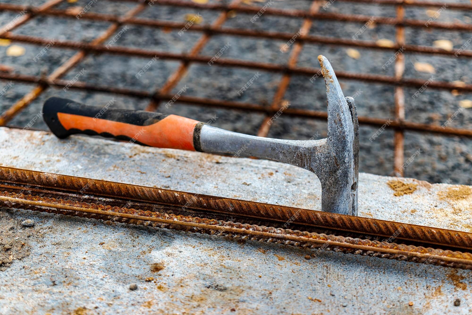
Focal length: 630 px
Give me the width of the pointed pick end of hammer located at x=335, y=103, please.
Approx. 1.6 cm.
Give me the width of the orange rubber grip located at x=122, y=124, please.
Approx. 3.1 cm.
The orange rubber grip located at x=122, y=124 or the pointed pick end of hammer located at x=335, y=103: which one is nearer the camera?
The pointed pick end of hammer.
What would a ruler say the masonry hammer located at x=222, y=140 is, lengthwise?
Approx. 30.6 cm.
The masonry hammer located at x=222, y=140 or the rusty rebar located at x=398, y=99: which one is farther away from the camera?
The rusty rebar.
Could you tell me how long the pointed pick end of hammer located at x=335, y=103 is in the real world?
Approx. 7.9 cm.
Which item takes up more length in the real world, the orange rubber grip located at x=122, y=124 or the metal hammer neck located at x=259, y=146?
The orange rubber grip.
